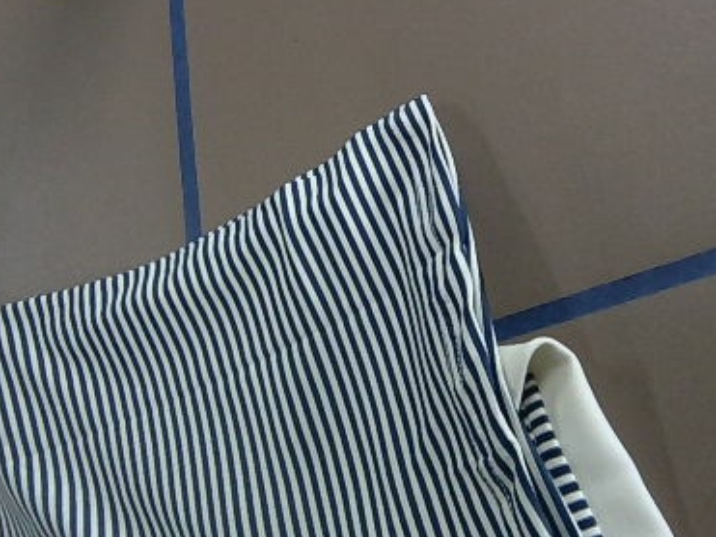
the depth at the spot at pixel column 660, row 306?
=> 33.2 cm
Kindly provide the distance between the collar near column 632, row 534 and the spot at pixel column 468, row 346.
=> 8.9 cm
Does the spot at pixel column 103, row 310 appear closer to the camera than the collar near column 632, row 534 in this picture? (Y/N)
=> N
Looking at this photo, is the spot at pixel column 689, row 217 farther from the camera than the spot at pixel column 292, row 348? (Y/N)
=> N
